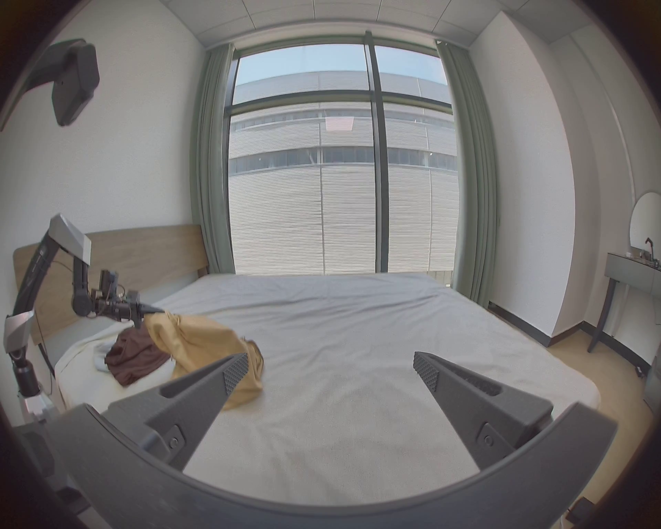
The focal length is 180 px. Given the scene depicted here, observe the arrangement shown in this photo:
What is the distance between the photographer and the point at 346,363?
1.612 ft

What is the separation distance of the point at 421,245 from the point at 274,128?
173.9cm

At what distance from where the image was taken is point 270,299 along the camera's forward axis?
3.163 feet

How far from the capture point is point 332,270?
1650mm

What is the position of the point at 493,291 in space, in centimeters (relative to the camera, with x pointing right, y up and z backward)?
(153.0, -24.6, -129.7)

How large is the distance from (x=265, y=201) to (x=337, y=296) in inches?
43.72

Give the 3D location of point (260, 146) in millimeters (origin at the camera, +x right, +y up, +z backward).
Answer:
(-654, 1115, -1427)

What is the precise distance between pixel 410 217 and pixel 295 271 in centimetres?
114.1

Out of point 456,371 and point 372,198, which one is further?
point 372,198

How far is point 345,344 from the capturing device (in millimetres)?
581

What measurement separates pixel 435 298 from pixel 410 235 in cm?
72.9

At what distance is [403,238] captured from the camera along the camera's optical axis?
4.820 feet

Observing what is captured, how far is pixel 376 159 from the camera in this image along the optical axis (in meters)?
1.39

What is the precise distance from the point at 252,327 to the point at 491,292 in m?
1.94

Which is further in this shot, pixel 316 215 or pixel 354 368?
pixel 316 215

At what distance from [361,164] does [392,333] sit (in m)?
1.43

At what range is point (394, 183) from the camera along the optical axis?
1.39 m

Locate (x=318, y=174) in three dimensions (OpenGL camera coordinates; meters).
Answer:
(-0.098, 0.801, -1.480)

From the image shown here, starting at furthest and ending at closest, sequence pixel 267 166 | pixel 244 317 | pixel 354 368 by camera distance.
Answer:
pixel 267 166
pixel 244 317
pixel 354 368

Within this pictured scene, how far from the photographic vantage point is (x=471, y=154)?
1140 mm

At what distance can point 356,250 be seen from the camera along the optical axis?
161.4 cm

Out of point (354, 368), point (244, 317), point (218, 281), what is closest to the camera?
point (354, 368)

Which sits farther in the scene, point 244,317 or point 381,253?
point 381,253
